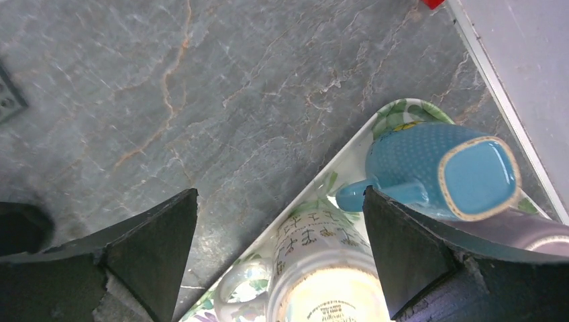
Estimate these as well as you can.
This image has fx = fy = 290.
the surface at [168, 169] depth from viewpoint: 28.2 centimeters
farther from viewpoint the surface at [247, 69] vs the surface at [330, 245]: the surface at [247, 69]
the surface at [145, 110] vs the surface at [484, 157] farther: the surface at [145, 110]
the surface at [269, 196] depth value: 28.6 centimeters
